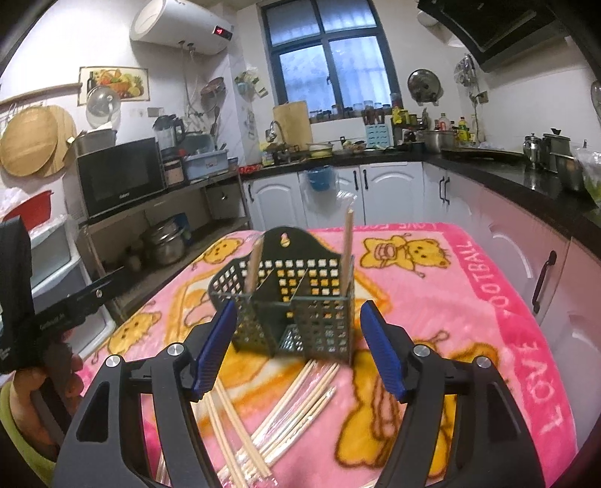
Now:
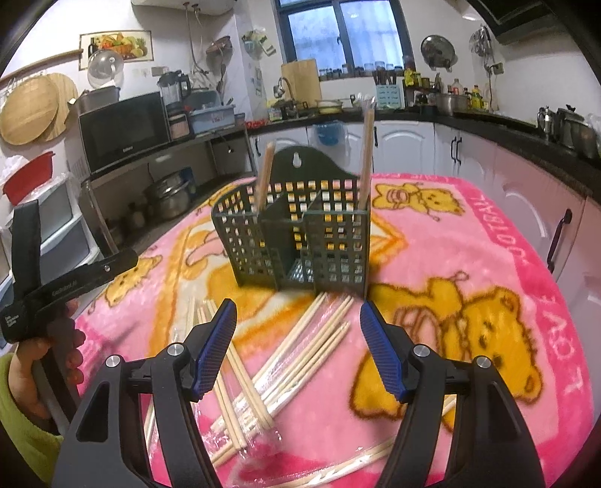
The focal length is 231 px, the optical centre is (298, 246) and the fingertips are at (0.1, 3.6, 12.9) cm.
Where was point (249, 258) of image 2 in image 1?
[244, 329]
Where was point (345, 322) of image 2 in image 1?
[331, 387]
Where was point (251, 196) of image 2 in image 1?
[244, 269]
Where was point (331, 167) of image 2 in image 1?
[317, 247]
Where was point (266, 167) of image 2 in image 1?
[258, 247]
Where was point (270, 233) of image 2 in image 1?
[262, 314]
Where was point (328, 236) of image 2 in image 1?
[313, 316]
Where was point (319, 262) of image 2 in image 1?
[307, 336]
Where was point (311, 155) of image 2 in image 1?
[298, 236]
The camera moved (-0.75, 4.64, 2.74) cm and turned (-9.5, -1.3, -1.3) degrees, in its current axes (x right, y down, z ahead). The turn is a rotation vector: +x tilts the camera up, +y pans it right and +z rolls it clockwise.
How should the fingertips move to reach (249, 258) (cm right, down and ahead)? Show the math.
Match in image 1: (244, 329)
Lens distortion: too large to triangulate
Depth by eye ≈ 27.7 cm
Right of the camera = (x − centre x) × depth / focal length = (249 − 298) × 27.7 / 231 = -5.9 cm
Down from the camera = (y − centre y) × depth / focal length = (258 − 246) × 27.7 / 231 = 1.4 cm
From the fingertips = (right, down, depth) − fingertips = (-5.9, 1.4, 27.7) − (0.1, 3.6, 12.9) = (-6.0, -2.2, 14.8) cm
Would the fingertips close on that exact spot? no
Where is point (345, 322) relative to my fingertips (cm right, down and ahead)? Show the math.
Match in image 1: (331, 387)
Lens distortion: too large to triangulate
Depth by eye ≈ 22.9 cm
Right of the camera ≈ 4.9 cm
Down from the camera ≈ 7.9 cm
From the fingertips = (right, down, depth) − fingertips = (4.9, 7.9, 22.9) − (0.1, 3.6, 12.9) = (4.8, 4.3, 10.0) cm
Would the fingertips close on that exact spot? no
